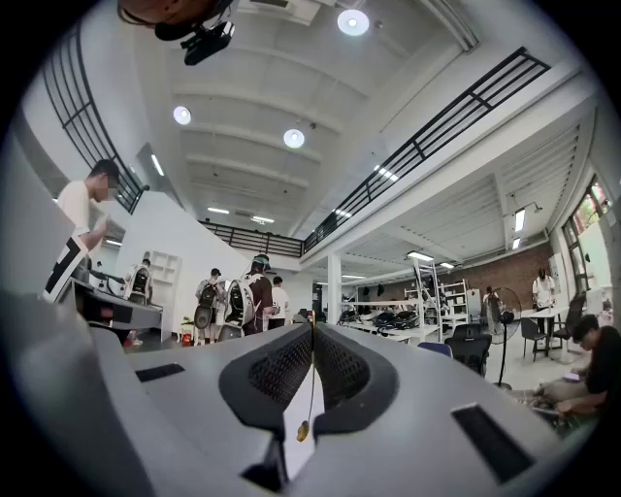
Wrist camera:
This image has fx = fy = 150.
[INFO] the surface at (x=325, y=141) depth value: 5.80 meters
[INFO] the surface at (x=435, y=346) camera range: 1.05 meters
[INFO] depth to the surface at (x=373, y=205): 2.99 meters
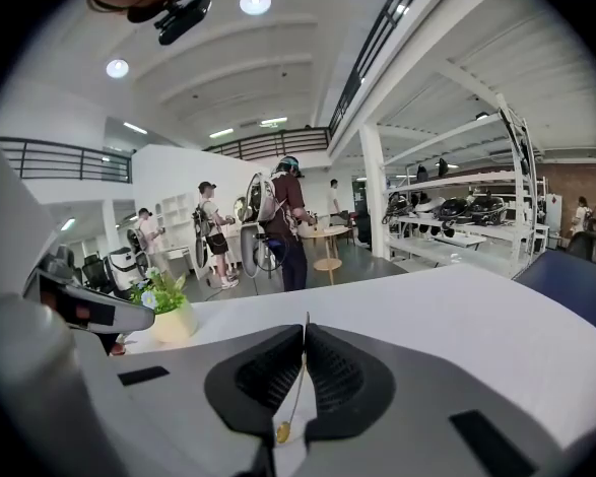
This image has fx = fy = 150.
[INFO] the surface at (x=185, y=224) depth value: 4.20 meters
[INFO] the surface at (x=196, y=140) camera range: 8.90 meters
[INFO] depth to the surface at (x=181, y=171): 3.93 meters
